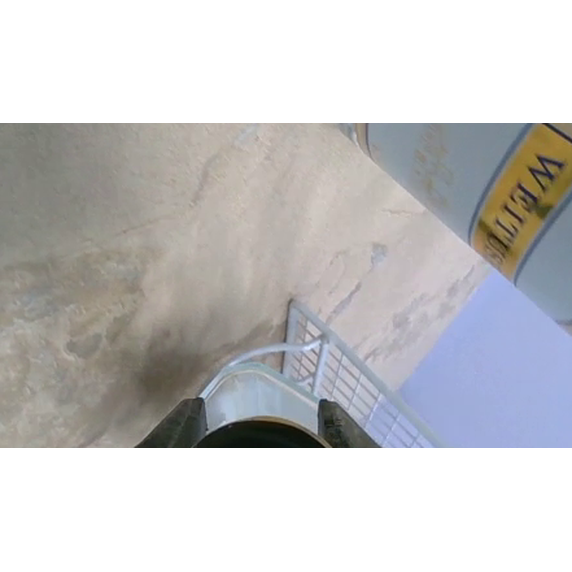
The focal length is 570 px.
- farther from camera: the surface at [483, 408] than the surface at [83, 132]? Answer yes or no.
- yes
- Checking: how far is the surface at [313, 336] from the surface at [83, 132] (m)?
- The estimated distance from the surface at [83, 132] to the surface at [313, 336] is 0.182 m.
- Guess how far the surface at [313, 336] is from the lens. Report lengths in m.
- The camera sees the surface at [313, 336] at a depth of 0.294 m.
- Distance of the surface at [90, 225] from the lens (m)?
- The surface at [90, 225] has a depth from the camera of 0.155 m.
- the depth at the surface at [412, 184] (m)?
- By my estimate, the surface at [412, 184] is 0.168 m from the camera.
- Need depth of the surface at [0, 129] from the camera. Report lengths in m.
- In this image, the depth of the surface at [0, 129] is roughly 0.120 m.
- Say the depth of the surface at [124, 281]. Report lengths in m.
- Relative to the camera, the surface at [124, 281] sits at a depth of 0.181 m.
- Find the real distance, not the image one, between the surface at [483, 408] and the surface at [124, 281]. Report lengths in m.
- The segment joining the surface at [483, 408] and the surface at [124, 281] has a length of 0.547 m.
